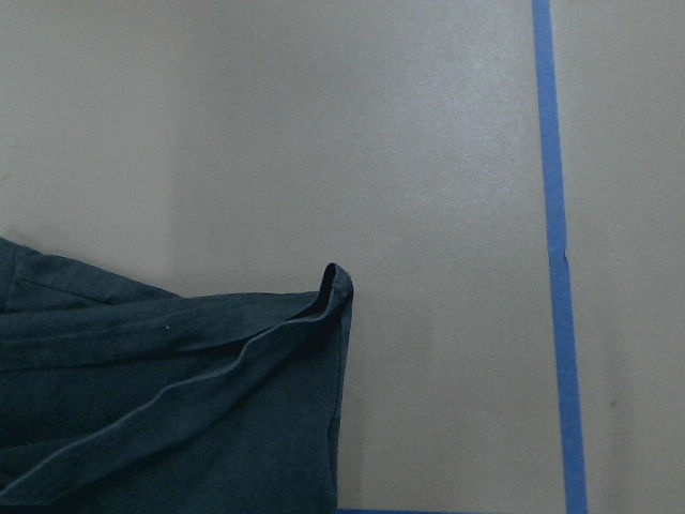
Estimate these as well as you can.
The range from the camera to point (x=457, y=369) is 253 millimeters.
In camera coordinates, point (x=500, y=107) has a depth of 278 millimeters.
The direct distance between point (x=289, y=250) and point (x=13, y=378) works out to 167 millimeters.
Relative to the camera, point (x=289, y=250) sits at a depth of 275 millimeters.
In this image, the depth of point (x=149, y=368) is roughly 265 millimeters.
Point (x=29, y=289) sits 282 millimeters from the camera.
From point (x=500, y=107) to point (x=457, y=369) it is 147 millimeters.
Point (x=149, y=368) and point (x=50, y=125) sit about 166 millimeters from each other.
